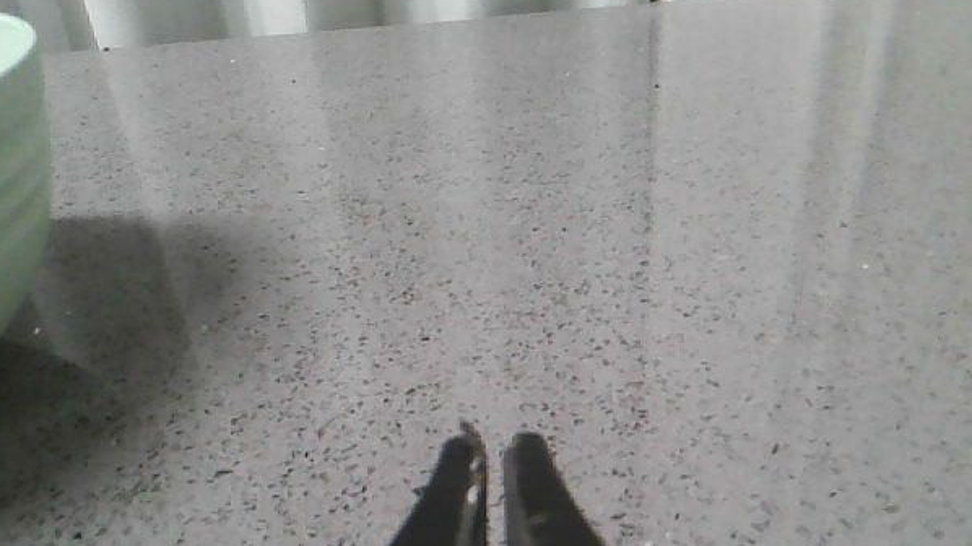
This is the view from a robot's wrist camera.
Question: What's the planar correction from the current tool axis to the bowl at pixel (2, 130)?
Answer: To center the bowl at pixel (2, 130) on the tool axis, the gripper moves 0.116 m to the left and 0.036 m up.

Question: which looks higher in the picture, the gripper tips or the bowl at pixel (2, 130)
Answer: The bowl at pixel (2, 130) is higher in the picture.

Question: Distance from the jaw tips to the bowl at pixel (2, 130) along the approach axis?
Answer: The fingertips would draw even with the bowl at pixel (2, 130) after a forward move of 0.097 m.

